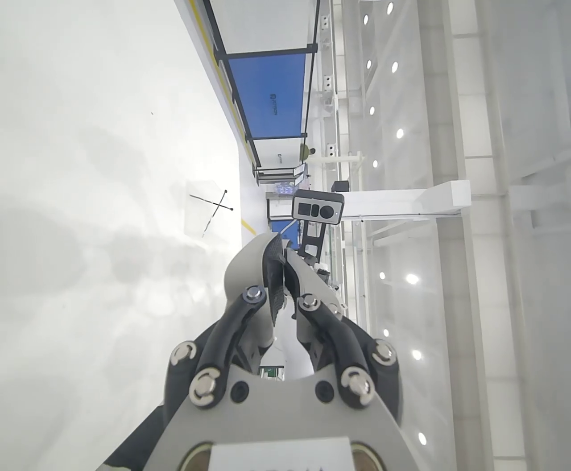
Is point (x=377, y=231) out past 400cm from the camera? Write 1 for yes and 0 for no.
1
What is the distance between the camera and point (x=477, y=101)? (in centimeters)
266.0cm
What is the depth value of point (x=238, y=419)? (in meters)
0.057m
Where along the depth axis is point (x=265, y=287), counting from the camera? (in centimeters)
10.1cm
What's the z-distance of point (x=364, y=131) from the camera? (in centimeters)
489.3cm
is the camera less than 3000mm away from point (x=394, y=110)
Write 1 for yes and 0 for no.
0
